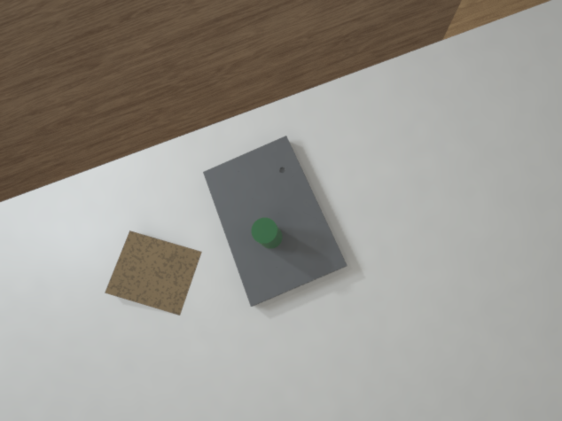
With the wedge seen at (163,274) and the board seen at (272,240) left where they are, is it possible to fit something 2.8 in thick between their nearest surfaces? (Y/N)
N
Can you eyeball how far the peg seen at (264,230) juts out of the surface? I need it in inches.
1.8 in
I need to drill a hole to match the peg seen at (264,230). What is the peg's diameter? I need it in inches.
1.2 in
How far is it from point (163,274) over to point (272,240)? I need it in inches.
6.7 in
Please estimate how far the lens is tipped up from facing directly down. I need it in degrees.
17 degrees
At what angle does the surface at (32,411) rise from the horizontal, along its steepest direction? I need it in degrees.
0 degrees
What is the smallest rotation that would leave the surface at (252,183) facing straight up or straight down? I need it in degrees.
0 degrees
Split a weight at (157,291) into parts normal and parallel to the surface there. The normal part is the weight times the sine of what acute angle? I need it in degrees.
81 degrees
